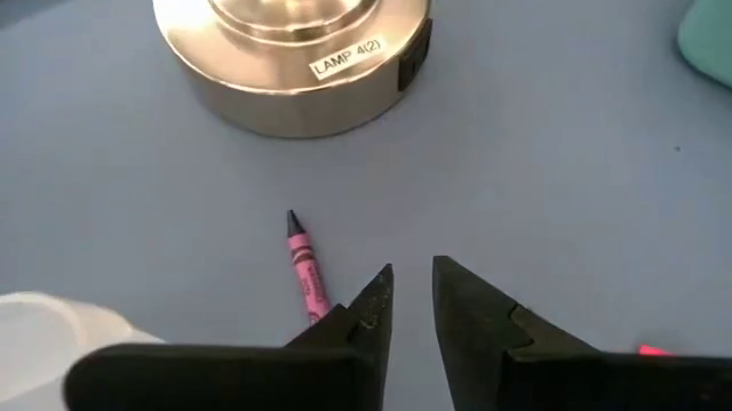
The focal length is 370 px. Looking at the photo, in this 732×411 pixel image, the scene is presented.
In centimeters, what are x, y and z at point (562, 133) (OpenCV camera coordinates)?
(9.4, -3.7, 18.1)

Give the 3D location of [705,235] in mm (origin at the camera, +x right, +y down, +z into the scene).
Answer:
(148, 12, 162)

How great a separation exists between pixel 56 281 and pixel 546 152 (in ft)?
0.737

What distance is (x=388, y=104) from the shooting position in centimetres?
18.0

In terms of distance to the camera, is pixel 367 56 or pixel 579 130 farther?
pixel 579 130

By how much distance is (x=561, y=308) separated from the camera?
151 mm

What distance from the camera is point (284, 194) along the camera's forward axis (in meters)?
0.168

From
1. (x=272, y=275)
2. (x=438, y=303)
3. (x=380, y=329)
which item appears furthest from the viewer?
(x=272, y=275)

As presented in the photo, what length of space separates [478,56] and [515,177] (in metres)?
0.072

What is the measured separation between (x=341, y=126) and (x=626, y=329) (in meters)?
0.148

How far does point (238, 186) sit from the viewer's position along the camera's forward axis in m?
0.170

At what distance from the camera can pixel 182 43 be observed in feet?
0.515

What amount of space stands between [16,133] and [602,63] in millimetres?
300

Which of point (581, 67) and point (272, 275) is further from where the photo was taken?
point (581, 67)

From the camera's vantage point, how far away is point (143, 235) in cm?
16.1

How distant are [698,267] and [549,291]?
0.067m

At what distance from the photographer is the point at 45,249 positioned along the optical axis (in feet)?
0.521

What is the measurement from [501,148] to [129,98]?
18.8cm

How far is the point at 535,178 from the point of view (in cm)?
17.2

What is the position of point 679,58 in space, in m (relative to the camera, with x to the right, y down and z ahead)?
(0.167, -0.081, 0.197)

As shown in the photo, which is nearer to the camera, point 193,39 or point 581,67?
point 193,39

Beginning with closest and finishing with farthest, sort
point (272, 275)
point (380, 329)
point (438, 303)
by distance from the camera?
point (380, 329) → point (438, 303) → point (272, 275)

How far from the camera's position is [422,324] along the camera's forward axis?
0.148 meters
